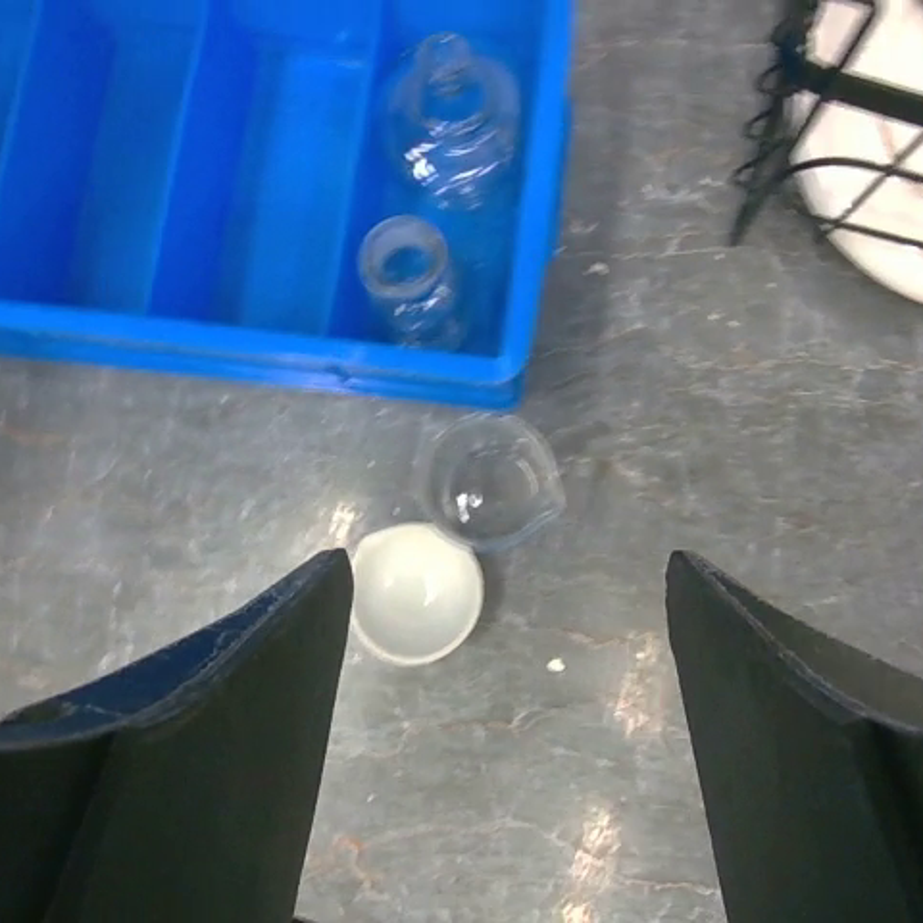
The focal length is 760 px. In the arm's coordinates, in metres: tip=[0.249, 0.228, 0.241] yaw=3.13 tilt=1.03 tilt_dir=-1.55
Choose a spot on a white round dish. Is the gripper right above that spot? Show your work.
White round dish: at (416, 610)
Spot straight below the gripper: (541, 579)
Offset right in the image ≈ -0.060 m
Offset up in the image ≈ -0.014 m
Image right, in the arm's axes = (cos(yaw), sin(yaw)) = (cos(3.13), sin(3.13)) = (-1.000, 0.012)
Image up, in the arm's axes = (-sin(yaw), cos(yaw)) = (-0.012, -1.000)
Move = offset right × image right + offset up × image up = -0.060 × (-1.000, 0.012) + (-0.014) × (-0.012, -1.000) = (0.060, 0.013) m
Target = tip + move = (0.249, 0.228) + (0.060, 0.013) = (0.309, 0.241) m
Distance to move = √(0.060² + 0.013²) = 0.061 m
Lined up (within 0.02 m)? 0.061 ≥ 0.02, so no
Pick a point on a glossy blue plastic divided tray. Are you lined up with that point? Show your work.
Glossy blue plastic divided tray: at (164, 258)
Spot straight below the gripper: (541, 579)
Offset right in the image ≈ -0.169 m
Offset up in the image ≈ 0.146 m
Image right, in the arm's axes = (cos(yaw), sin(yaw)) = (cos(3.13), sin(3.13)) = (-1.000, 0.012)
Image up, in the arm's axes = (-sin(yaw), cos(yaw)) = (-0.012, -1.000)
Move = offset right × image right + offset up × image up = -0.169 × (-1.000, 0.012) + 0.146 × (-0.012, -1.000) = (0.167, -0.148) m
Target = tip + move = (0.249, 0.228) + (0.167, -0.148) = (0.416, 0.080) m
Distance to move = √(0.167² + (-0.148)²) = 0.223 m
Lined up (within 0.02 m)? 0.223 ≥ 0.02, so no
